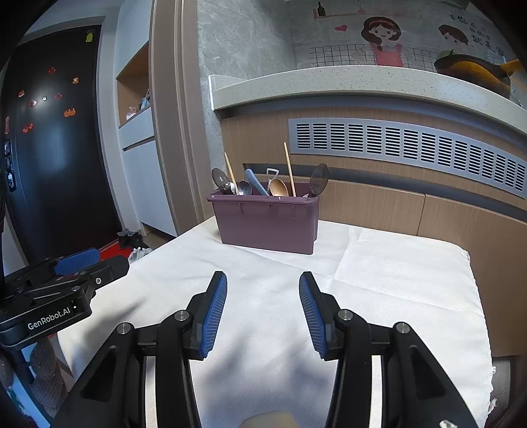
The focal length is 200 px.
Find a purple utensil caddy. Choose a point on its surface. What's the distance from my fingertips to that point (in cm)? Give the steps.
Where the fingertips would meet: pixel (264, 279), depth ≈ 12.9 cm
Purple utensil caddy: pixel (279, 223), depth ≈ 33.1 cm
Forward = object depth − fingertip depth = 33.1 − 12.9 = 20.2 cm
Right of the fingertips ≈ 2.5 cm
Down from the fingertips ≈ -3.6 cm
Total distance = √(forward² + right² + down²) = √(20.2² + 2.5² + (-3.6)²) = 20.7 cm
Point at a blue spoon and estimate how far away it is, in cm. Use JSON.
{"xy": [249, 174], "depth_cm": 33.2}
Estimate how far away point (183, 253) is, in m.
0.374
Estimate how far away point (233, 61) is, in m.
0.473
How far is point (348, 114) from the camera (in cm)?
33.1
